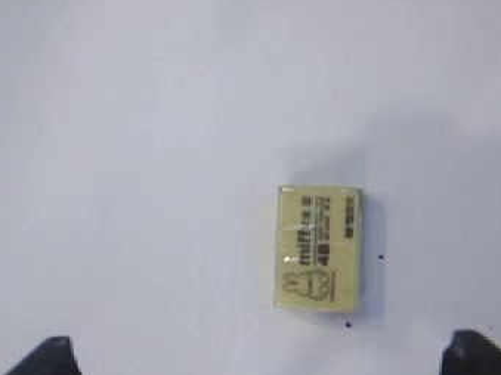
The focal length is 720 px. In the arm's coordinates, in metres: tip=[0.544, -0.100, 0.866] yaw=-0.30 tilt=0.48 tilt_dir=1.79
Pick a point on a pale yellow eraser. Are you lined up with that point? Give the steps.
Pale yellow eraser: at (321, 251)
Spot straight below the gripper: (314, 298)
Offset right in the picture ≈ 0.002 m
Offset up in the picture ≈ 0.012 m
Picture right, in the arm's axes = (cos(yaw), sin(yaw)) = (cos(-0.30), sin(-0.30)) = (0.955, -0.296)
Picture up, in the arm's axes = (-sin(yaw), cos(yaw)) = (0.296, 0.955)
Move = offset right * picture right + offset up * picture up = 0.002 * (0.955, -0.296) + 0.012 * (0.296, 0.955) = (0.005, 0.011) m
Target = tip + move = (0.544, -0.100) + (0.005, 0.011) = (0.549, -0.089) m
Distance to move = sqrt(0.005^2 + 0.011^2) = 0.012 m
Lined up (within 0.02 m)? 0.012 < 0.02, so yes
